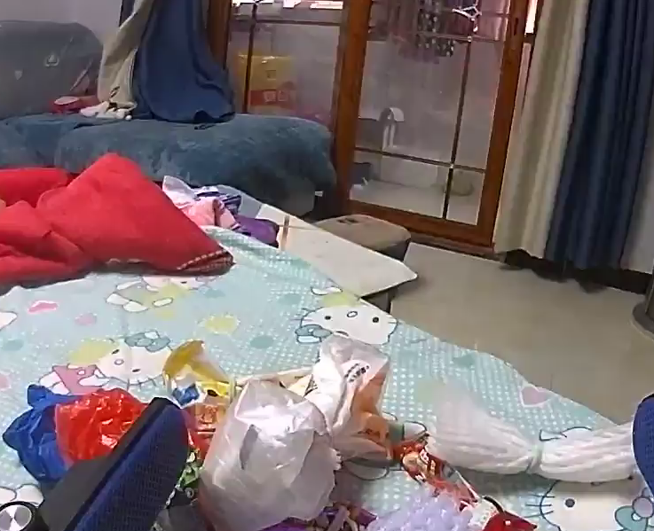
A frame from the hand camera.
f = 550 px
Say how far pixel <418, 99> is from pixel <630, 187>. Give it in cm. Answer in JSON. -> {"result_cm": 106.2}
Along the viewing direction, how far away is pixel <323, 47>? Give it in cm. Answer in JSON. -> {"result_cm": 254.4}
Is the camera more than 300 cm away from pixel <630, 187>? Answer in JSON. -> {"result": false}
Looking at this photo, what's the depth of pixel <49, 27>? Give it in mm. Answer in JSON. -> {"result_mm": 2545}
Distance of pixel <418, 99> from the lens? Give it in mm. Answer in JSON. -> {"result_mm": 2451}
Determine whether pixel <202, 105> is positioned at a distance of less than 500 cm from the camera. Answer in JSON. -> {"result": true}
